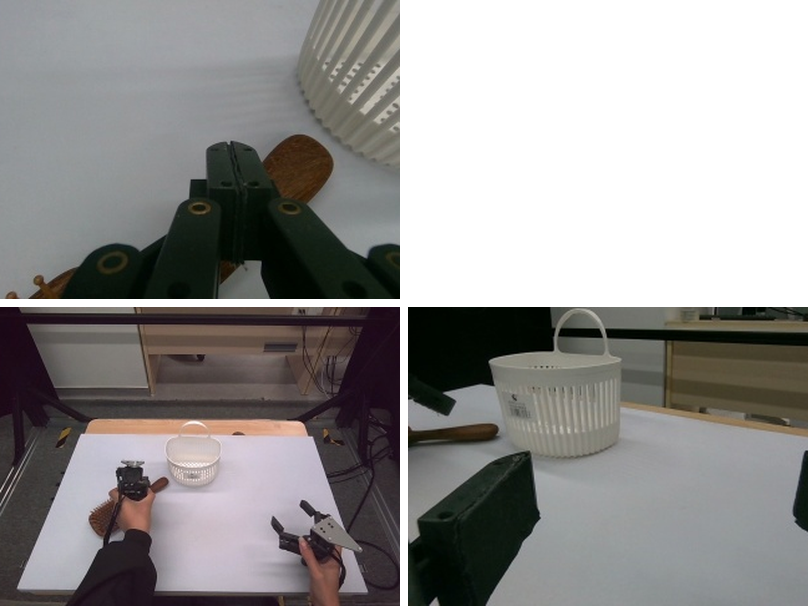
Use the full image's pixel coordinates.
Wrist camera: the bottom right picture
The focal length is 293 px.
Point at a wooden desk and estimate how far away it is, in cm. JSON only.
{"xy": [791, 365], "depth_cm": 125.6}
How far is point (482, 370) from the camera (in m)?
1.487
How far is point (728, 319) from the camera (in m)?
1.477
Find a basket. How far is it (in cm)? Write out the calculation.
Location: (557, 405)
Endpoints: (500, 401), (621, 371)
Apparent size = √((621 - 500)² + (401 - 371)²) = 125 px
Physical size ≈ 13.9 cm
Distance = focal length × physical size / apparent size = 293 × 13.9 / 125 = 32.6 cm
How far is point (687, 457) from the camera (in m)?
0.330
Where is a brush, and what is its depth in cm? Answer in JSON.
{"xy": [430, 432], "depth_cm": 36.3}
